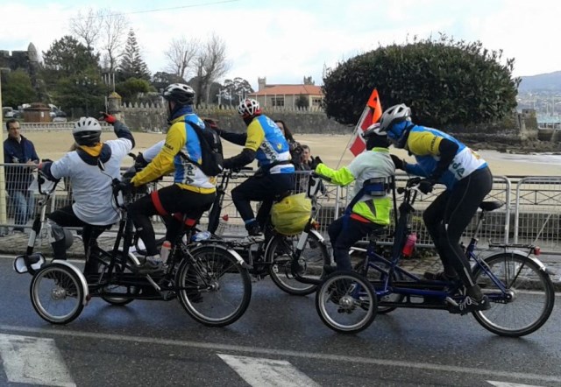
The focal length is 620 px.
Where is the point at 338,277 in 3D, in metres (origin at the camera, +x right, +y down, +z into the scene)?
(0.51, 0.73, 5.45)

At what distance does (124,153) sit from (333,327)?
261 centimetres

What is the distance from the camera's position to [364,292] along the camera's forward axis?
17.7ft

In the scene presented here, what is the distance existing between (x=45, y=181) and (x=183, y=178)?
53.0 inches

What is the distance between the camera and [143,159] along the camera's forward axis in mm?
6316

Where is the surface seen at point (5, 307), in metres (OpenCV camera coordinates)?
(-2.73, 1.14, 6.19)

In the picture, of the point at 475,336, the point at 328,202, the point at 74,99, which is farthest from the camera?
the point at 74,99

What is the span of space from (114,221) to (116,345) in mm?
1247

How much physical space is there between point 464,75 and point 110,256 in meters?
8.67

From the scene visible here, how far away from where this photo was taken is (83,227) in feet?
19.4

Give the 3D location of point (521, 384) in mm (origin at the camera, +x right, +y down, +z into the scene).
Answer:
(1709, 1355, 4410)

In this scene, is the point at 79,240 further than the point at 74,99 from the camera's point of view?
No

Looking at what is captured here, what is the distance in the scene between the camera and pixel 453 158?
16.8 feet

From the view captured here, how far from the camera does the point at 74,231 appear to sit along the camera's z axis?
850cm

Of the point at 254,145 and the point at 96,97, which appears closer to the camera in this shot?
the point at 254,145

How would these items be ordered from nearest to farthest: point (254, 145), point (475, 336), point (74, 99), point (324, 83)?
point (475, 336) → point (254, 145) → point (324, 83) → point (74, 99)

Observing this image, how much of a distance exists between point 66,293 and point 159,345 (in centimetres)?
114

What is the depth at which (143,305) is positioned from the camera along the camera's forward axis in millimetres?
6367

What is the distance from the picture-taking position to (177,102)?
18.6 ft

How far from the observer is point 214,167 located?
562cm

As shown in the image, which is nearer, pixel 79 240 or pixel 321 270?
pixel 321 270

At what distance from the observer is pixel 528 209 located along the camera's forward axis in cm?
846

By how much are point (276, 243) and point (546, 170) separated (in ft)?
83.1
